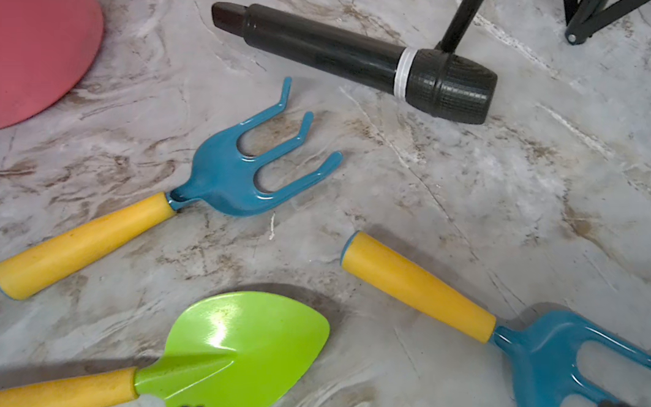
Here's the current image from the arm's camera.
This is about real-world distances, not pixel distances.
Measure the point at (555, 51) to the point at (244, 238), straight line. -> 287 millimeters
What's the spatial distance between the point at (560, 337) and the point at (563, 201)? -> 91 millimeters
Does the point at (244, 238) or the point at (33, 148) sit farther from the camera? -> the point at (33, 148)
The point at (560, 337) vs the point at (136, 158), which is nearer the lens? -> the point at (560, 337)
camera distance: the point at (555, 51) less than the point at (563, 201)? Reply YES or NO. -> NO
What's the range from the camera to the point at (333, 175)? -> 307 millimeters
